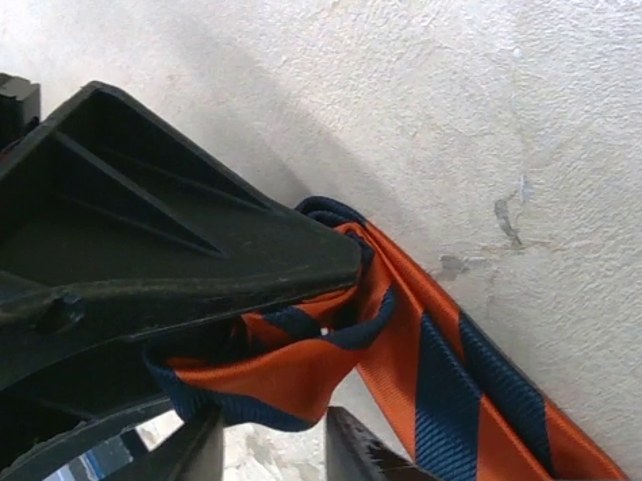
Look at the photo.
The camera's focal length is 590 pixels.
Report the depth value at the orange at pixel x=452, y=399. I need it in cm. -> 15.2cm
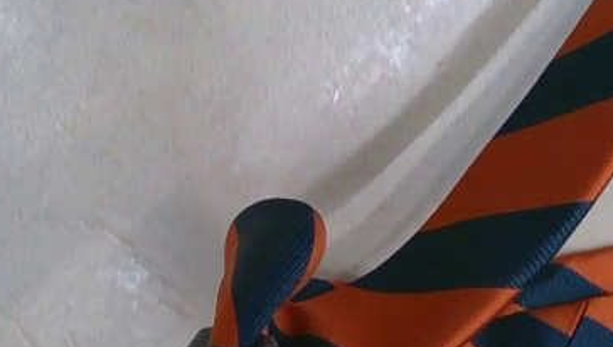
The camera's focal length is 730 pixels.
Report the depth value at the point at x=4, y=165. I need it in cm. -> 18.5cm
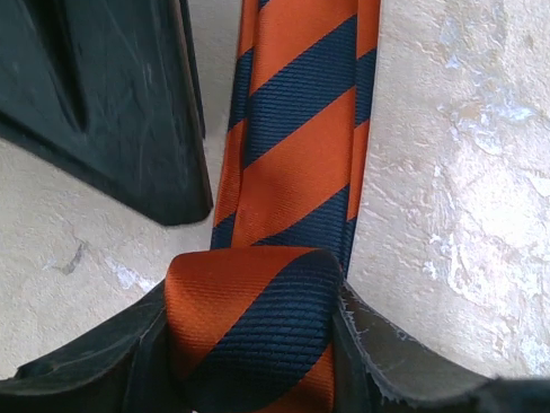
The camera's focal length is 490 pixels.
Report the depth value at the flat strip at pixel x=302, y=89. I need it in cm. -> 16.0cm
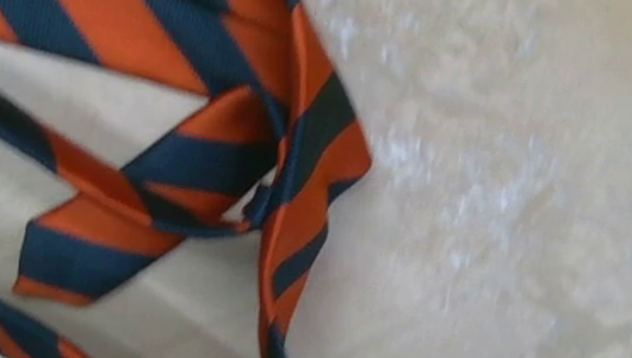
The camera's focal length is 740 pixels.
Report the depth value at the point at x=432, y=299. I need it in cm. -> 26.3cm
